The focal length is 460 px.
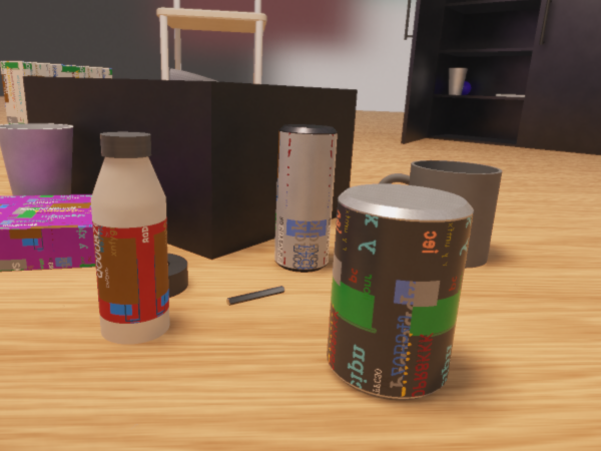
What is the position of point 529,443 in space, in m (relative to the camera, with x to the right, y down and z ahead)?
(0.114, 0.109, 0.235)

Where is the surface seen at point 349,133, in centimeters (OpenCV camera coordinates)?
(6.4, -12.2, 61.5)

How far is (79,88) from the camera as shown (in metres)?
0.539

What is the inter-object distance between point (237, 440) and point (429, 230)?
0.455ft

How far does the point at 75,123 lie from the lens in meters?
0.560

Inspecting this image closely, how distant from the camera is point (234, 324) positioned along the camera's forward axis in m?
0.333

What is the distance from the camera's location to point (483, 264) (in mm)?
481

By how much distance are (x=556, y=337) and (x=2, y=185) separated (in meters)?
0.779

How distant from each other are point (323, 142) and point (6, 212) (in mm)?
312

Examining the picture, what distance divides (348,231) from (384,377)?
82 millimetres

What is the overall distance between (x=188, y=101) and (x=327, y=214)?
16.8 cm

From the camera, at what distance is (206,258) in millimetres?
458

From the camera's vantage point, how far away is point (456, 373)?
290 millimetres

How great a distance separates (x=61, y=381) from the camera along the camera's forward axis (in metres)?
0.258

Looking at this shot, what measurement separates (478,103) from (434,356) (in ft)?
6.343

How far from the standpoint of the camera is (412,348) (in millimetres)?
247

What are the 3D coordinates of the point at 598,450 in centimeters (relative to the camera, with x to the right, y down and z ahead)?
(14.6, 11.1, 23.3)

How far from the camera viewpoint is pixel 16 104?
0.680 meters
